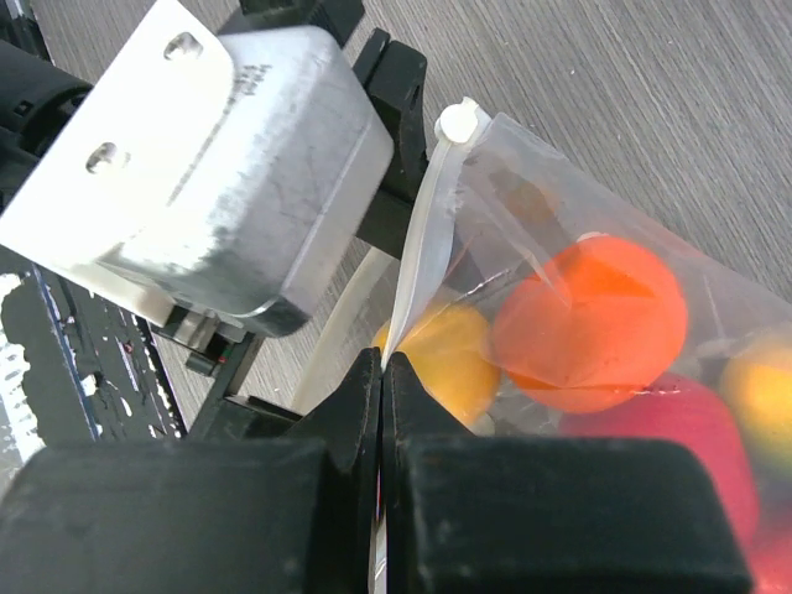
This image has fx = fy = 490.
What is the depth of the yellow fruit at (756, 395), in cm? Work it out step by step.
Real size ≈ 5.4 cm
Edges: (756, 340), (756, 451)
Apparent size = 451 - 340 = 111 px
Distance from the camera = focal length * real size / apparent size = 490 * 5.4 / 111 = 23.8 cm
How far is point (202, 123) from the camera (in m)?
0.069
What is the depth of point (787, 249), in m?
0.238
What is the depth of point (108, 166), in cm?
7.1
